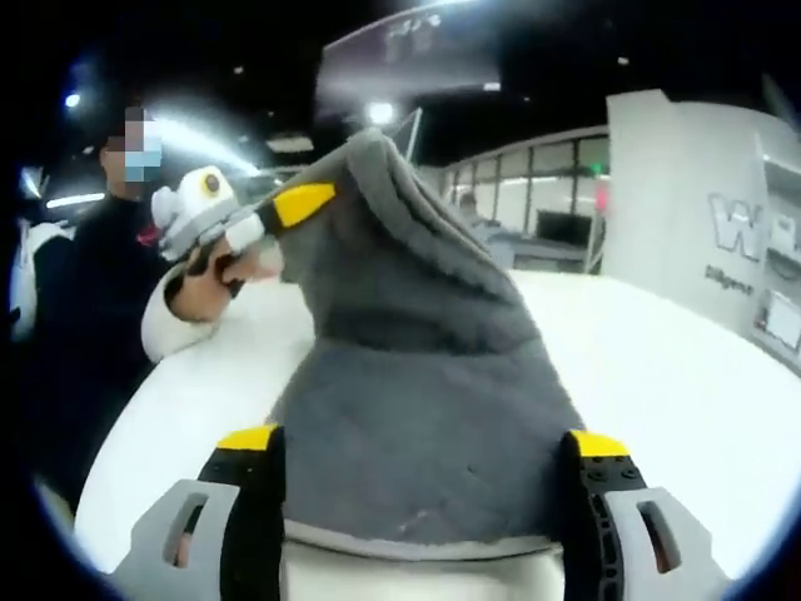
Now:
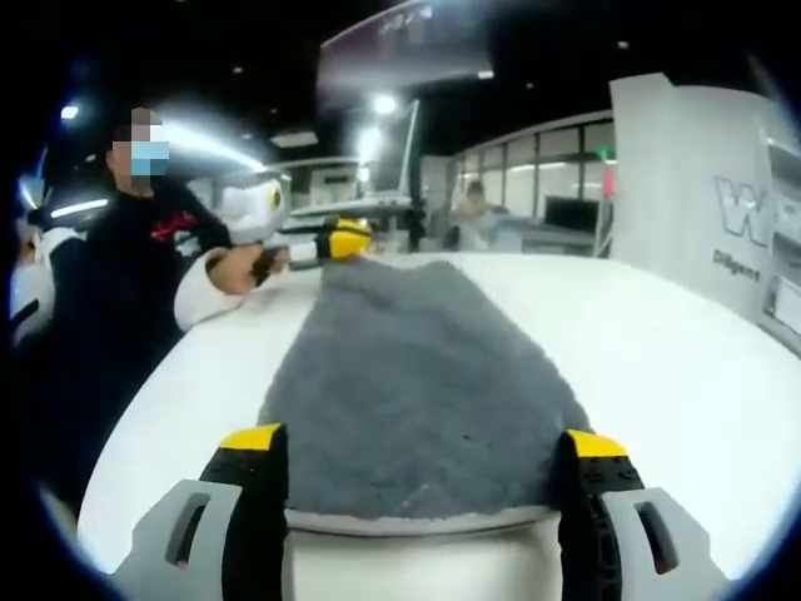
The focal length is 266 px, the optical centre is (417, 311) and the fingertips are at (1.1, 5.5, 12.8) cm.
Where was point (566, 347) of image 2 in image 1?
[564, 361]
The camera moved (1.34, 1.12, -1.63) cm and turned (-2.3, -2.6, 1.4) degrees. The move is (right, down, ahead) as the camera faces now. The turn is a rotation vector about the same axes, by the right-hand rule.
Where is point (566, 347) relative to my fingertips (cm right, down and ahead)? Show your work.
Same point in image 1: (564, 361)
Lens distortion: too large to triangulate
Estimated depth ≈ 22.8 cm
Right of the camera ≈ 14.4 cm
Down from the camera ≈ 3.4 cm
Offset = (right, down, depth) - fingertips = (14.4, 3.4, 22.8) - (1.1, 5.5, 12.8) = (13.3, -2.1, 10.0) cm
Is that point where the fingertips would close? no
